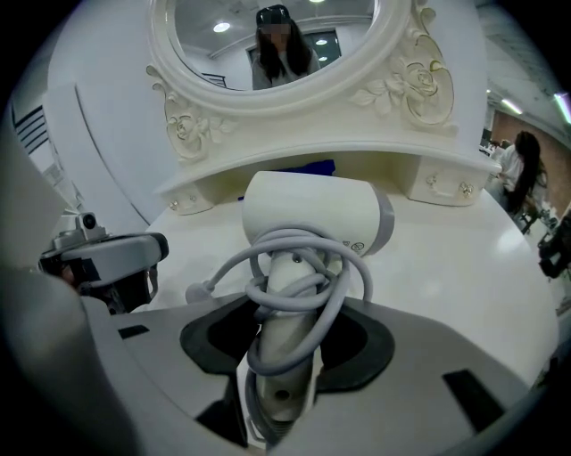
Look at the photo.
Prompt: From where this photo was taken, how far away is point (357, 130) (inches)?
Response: It's roughly 8.0 inches from the lens.

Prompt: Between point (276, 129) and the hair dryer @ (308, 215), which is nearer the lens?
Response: That's the hair dryer @ (308, 215).

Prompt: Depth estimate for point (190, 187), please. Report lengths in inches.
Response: Point (190, 187) sits about 9.5 inches away.

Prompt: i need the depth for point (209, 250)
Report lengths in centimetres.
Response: It's about 19.7 centimetres away.

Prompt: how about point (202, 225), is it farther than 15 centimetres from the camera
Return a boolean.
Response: True

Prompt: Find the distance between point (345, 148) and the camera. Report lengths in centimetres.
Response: The camera is 14.2 centimetres from point (345, 148).

